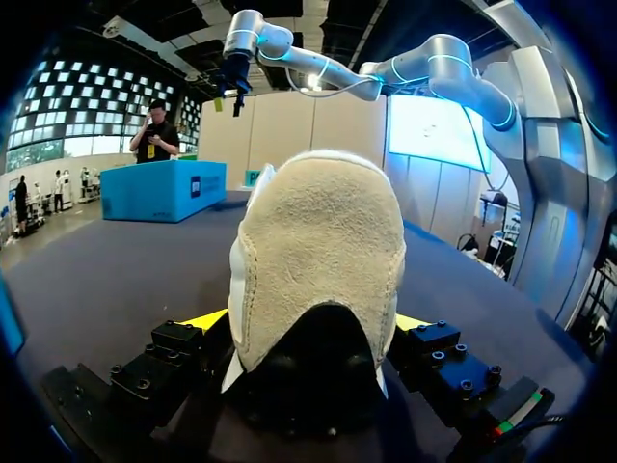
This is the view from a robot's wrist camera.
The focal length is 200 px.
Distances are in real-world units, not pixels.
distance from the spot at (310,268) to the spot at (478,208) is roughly 3.2 m
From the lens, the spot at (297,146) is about 2.2 m away.
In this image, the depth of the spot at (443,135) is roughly 1.4 m.
